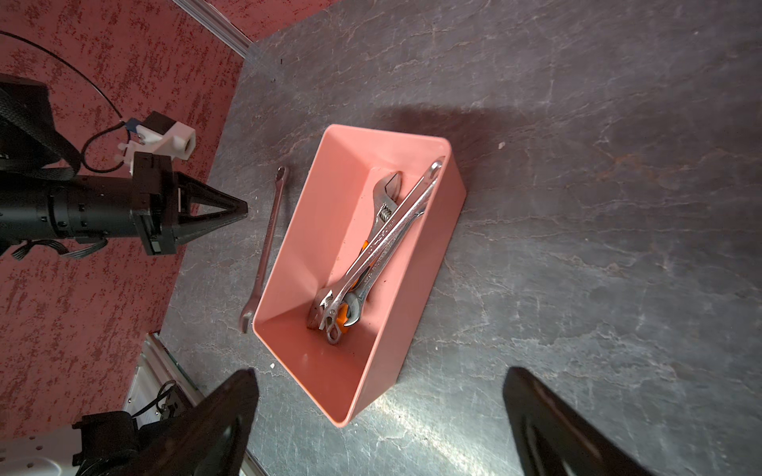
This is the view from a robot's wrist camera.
how far forward must the claw go to be level with the salmon-pink storage box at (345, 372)
1) 0.30 meters
2) 0.45 meters
3) 0.20 meters
4) 0.13 meters
4
Identify whether the salmon-pink storage box is left or right of the gripper in the image.
1) left
2) right
1
